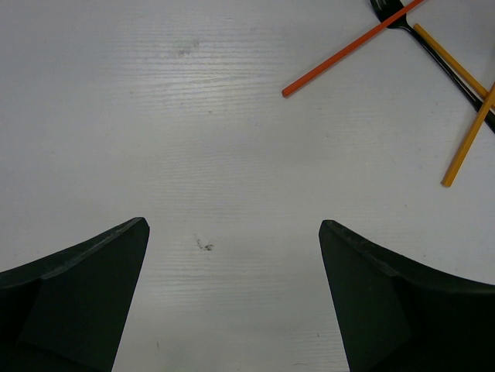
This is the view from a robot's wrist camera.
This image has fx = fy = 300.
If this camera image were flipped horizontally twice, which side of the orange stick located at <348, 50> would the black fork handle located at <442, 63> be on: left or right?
right
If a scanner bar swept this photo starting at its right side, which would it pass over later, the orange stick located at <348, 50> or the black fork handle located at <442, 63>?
the orange stick
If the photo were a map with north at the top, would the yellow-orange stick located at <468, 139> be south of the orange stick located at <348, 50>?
yes
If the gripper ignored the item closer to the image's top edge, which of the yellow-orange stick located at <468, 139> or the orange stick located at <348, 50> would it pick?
the yellow-orange stick
